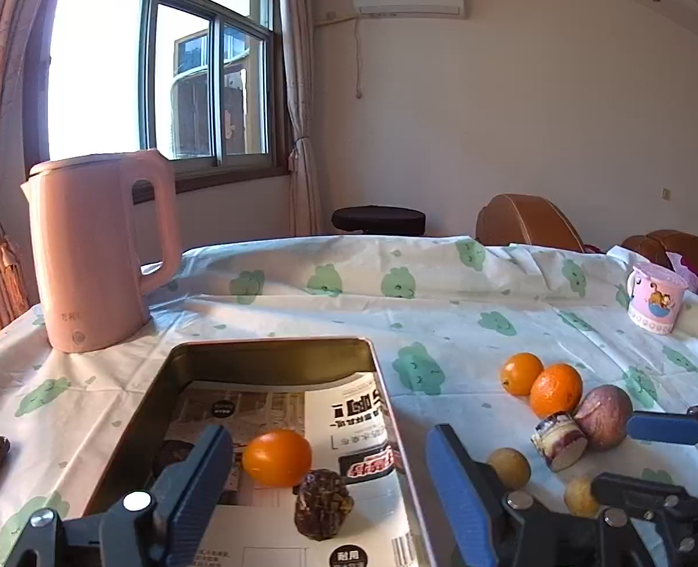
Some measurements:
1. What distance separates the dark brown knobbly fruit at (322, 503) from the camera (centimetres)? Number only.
13.6
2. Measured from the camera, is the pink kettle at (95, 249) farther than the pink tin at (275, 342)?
yes
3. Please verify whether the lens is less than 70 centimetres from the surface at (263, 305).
yes
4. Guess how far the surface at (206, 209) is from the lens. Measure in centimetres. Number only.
157.4
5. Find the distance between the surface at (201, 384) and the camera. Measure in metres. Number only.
0.253
